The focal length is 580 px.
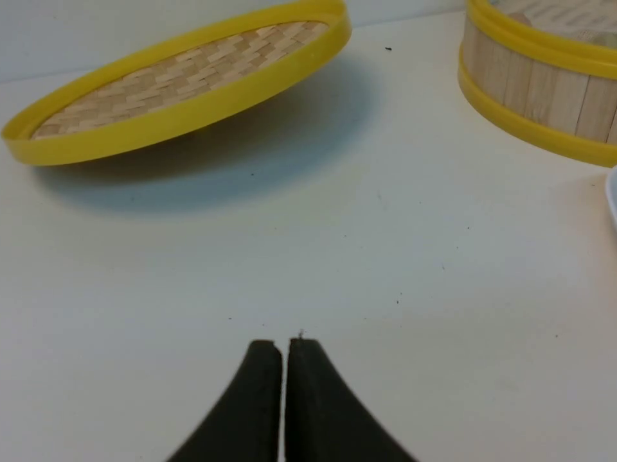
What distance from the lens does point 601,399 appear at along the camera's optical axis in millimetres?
256

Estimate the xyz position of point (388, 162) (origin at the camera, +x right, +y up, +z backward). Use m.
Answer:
(0.054, 0.046, -0.397)

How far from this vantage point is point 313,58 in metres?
0.348

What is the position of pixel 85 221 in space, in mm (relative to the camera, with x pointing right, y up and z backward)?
(-146, 7, -372)

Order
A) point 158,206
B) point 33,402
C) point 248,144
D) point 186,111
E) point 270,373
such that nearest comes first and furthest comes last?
point 270,373 → point 33,402 → point 186,111 → point 158,206 → point 248,144

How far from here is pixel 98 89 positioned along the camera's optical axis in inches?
19.45

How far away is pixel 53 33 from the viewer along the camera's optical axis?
1.742 feet

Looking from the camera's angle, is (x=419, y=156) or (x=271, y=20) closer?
(x=419, y=156)

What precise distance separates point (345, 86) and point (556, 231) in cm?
21.7

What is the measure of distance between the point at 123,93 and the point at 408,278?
300 millimetres

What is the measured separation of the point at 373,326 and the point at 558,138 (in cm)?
18.4

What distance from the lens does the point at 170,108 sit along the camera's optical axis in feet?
1.009

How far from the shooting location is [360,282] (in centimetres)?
31.6

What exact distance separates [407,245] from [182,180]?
163 mm

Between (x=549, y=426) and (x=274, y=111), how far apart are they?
303mm

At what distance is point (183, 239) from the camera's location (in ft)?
1.155

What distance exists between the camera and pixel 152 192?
1.282ft

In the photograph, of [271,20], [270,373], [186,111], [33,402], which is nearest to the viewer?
[270,373]

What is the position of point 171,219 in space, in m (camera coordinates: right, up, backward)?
(-0.088, 0.007, -0.367)

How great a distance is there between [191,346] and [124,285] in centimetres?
6.4

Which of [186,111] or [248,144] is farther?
[248,144]

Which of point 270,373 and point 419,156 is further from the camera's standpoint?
point 419,156

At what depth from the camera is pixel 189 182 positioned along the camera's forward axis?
0.396 meters
